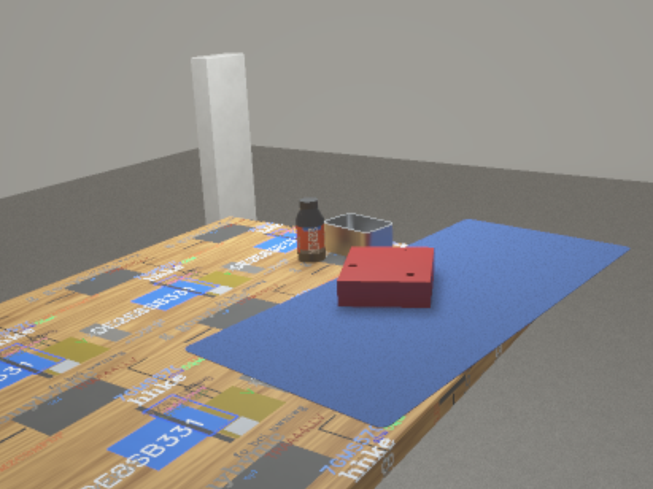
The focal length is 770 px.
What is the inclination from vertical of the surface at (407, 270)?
90 degrees
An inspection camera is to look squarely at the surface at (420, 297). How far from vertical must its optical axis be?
90 degrees
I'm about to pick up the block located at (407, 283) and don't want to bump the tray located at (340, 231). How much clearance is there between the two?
4 cm
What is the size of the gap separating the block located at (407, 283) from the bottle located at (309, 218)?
7 cm
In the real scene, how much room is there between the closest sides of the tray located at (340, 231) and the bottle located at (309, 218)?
2 cm
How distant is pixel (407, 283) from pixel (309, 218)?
25 cm
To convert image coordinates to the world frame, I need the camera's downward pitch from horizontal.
18 degrees
